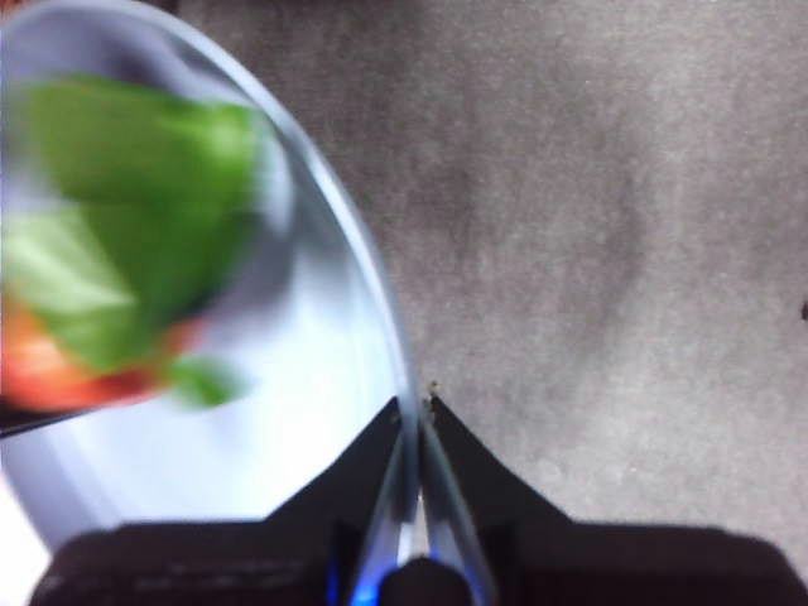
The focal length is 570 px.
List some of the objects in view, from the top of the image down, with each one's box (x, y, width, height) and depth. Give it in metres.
1. green leafy vegetable: [4, 76, 256, 298]; 0.141 m
2. red tomato: [0, 302, 202, 111]; 0.150 m
3. green leafy vegetable: [168, 357, 72, 50]; 0.175 m

